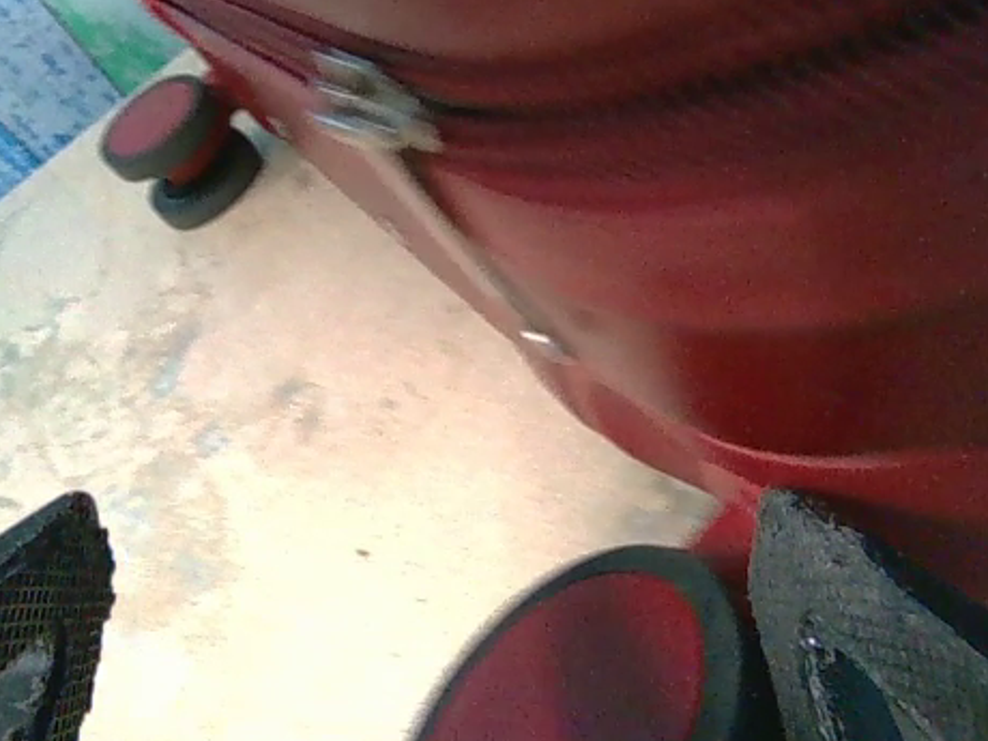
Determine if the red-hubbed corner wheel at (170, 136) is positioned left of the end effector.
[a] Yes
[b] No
[a]
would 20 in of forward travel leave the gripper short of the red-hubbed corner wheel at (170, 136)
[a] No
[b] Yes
[a]
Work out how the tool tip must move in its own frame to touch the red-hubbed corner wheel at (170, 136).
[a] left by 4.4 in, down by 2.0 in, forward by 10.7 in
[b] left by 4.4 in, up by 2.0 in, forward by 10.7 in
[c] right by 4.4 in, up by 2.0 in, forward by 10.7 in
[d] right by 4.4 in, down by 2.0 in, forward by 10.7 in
[a]
